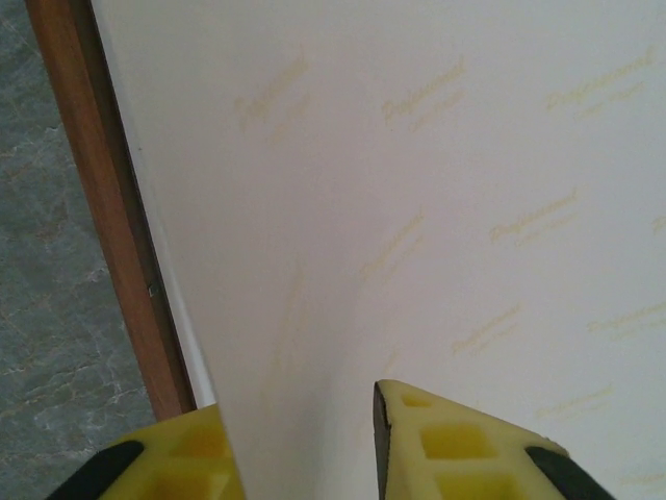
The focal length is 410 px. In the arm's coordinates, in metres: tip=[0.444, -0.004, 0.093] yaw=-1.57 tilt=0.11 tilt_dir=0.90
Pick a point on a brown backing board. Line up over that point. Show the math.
Brown backing board: pixel (63, 23)
Going straight down, the gripper lands at: (351, 267)
Error right in the image: about -0.094 m
Error up in the image: about 0.089 m
Image right, in the arm's axes = (cos(yaw), sin(yaw)) = (cos(-1.57), sin(-1.57)) = (0.001, -1.000)
Image up, in the arm's axes = (-sin(yaw), cos(yaw)) = (1.000, 0.001)
Move = error right * image right + error up * image up = -0.094 * (0.001, -1.000) + 0.089 * (1.000, 0.001) = (0.089, 0.094) m
New position = tip + move = (0.444, -0.004) + (0.089, 0.094) = (0.533, 0.090) m
Length of the move = sqrt(0.089^2 + 0.094^2) = 0.129 m
Already lined up (within 0.02 m)? 0.129 >= 0.02, so no
